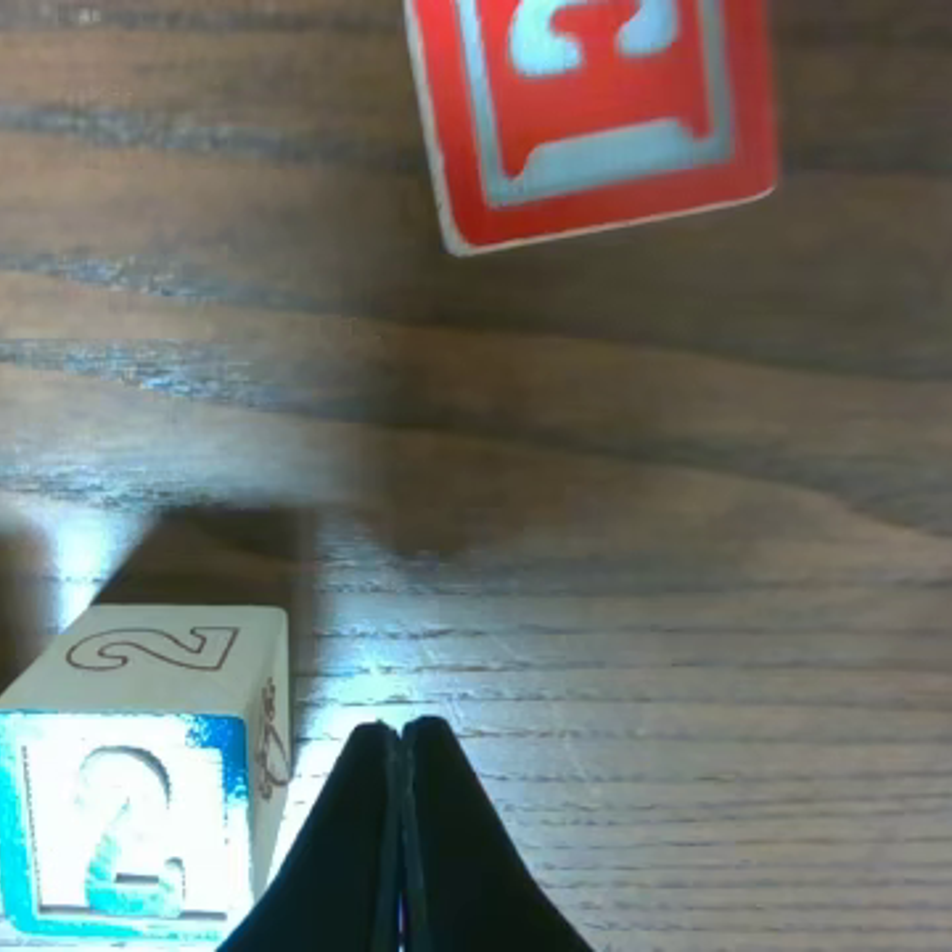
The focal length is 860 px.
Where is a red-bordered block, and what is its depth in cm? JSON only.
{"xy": [593, 96], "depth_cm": 7.6}
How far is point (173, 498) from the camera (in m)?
0.118
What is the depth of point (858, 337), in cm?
10.9
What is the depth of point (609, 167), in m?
0.077
